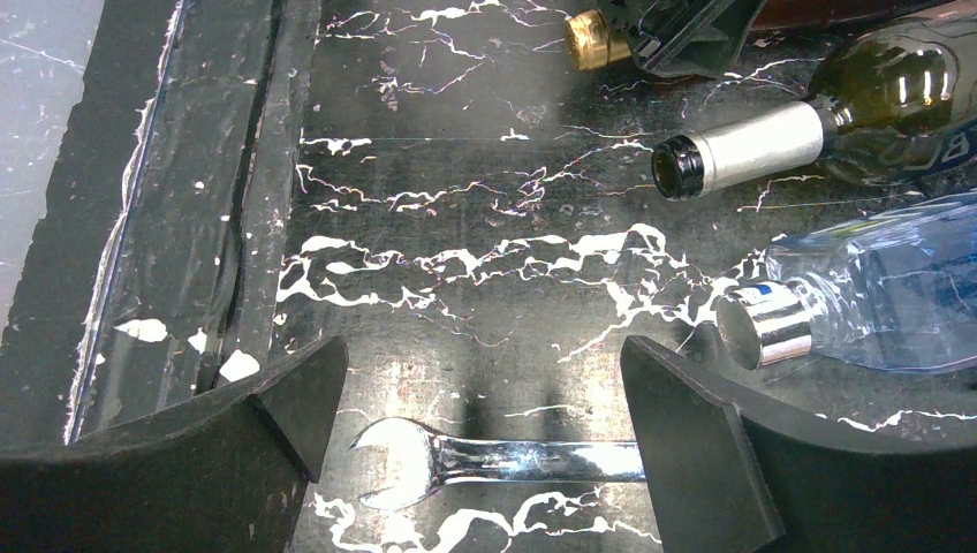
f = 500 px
### With the gripper fixed, is moving the bottle at (880, 123) to the right what it would take to align them?
no

### The wrench at (442, 460) right of hand?
no

### To reach the wrench at (442, 460), which vertical direction in the picture must the bottle at (880, 123) travel?
down

